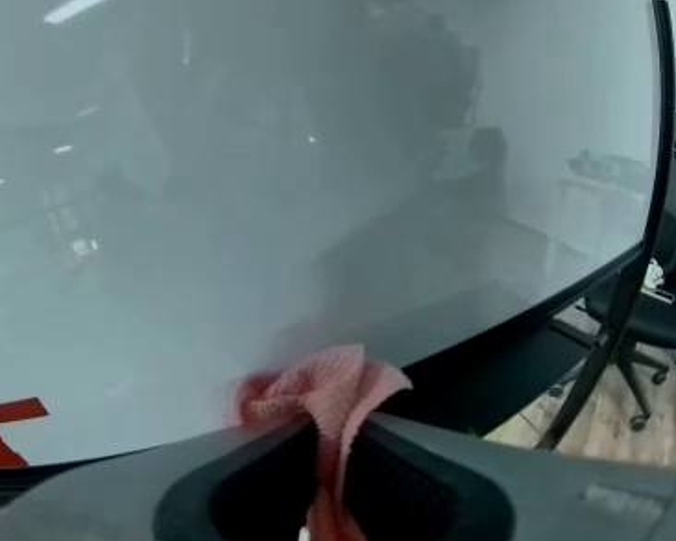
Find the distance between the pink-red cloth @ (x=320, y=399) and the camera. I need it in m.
About 0.098 metres.
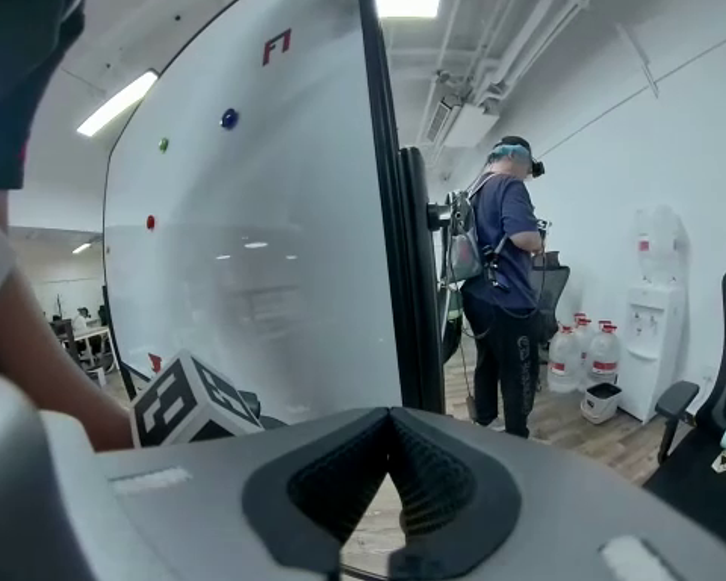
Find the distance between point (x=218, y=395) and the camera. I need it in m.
About 0.150 metres.
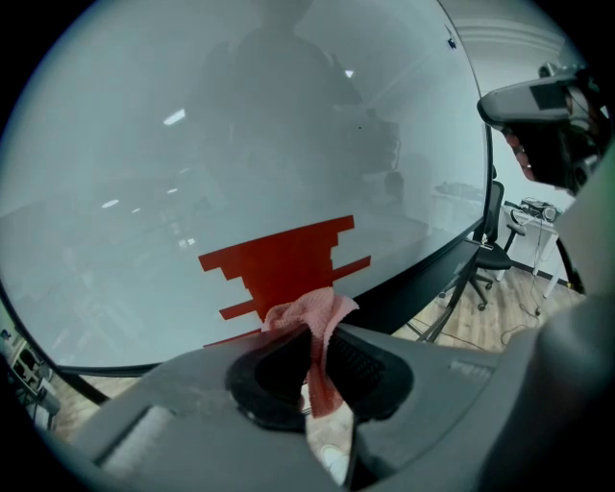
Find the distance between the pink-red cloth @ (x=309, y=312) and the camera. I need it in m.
About 0.103 metres.
